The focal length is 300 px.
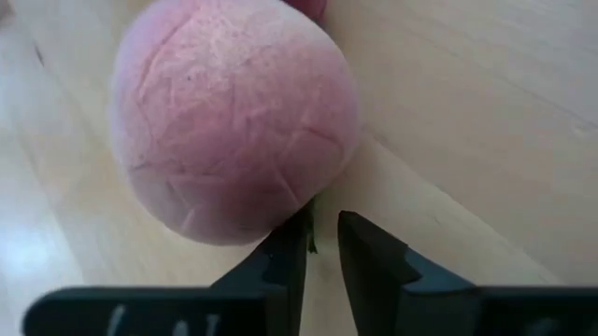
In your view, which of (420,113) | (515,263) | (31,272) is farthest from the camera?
(31,272)

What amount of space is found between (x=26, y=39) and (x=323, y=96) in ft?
0.942

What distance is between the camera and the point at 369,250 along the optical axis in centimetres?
7.3

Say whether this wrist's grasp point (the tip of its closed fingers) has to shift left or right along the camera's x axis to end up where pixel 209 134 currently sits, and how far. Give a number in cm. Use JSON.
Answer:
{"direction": "left", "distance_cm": 3.3}

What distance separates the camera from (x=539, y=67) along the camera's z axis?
0.355ft

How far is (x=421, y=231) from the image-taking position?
4.16 inches

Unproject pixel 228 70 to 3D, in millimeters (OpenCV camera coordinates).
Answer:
(-18, -25, 76)

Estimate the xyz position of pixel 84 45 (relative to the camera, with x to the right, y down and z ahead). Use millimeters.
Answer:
(-150, -86, 210)

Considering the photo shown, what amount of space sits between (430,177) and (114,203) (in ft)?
0.500

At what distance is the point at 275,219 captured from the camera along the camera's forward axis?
0.089 metres

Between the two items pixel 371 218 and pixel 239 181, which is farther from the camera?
pixel 371 218

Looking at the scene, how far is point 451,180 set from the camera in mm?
107

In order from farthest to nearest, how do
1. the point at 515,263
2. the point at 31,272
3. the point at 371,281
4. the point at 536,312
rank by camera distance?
the point at 31,272, the point at 515,263, the point at 371,281, the point at 536,312

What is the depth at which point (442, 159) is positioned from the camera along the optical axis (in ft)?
0.362

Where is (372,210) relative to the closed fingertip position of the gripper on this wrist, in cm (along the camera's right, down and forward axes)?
(1.7, -0.3, 0.4)

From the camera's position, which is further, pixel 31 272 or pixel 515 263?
pixel 31 272

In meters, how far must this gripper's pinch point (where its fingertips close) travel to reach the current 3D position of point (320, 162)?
0.031

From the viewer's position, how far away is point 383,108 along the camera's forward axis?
4.86 inches

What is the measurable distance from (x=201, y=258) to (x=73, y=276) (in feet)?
0.252

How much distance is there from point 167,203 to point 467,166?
99mm

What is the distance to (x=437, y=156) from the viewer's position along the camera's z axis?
11.1 cm

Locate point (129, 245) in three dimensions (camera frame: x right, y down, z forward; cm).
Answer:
(-8.2, 3.7, 14.7)

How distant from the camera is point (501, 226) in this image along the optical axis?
0.098 m

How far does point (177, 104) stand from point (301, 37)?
0.121 feet

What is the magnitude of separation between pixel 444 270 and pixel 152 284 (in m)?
0.124

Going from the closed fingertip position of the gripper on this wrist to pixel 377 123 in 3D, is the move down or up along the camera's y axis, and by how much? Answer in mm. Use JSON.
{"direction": "up", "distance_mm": 37}

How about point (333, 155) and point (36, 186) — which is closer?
point (333, 155)
